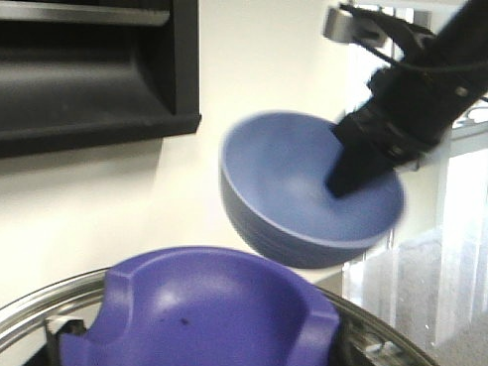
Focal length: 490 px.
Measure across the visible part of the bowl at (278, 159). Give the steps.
Real size ~ 13.2 cm
Edge pixels: (228, 135), (369, 247)
Apparent size = sqrt((369 - 228)**2 + (247 - 135)**2) = 180 px
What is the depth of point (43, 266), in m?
0.535
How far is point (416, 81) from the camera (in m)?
0.339
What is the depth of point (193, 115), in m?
0.537
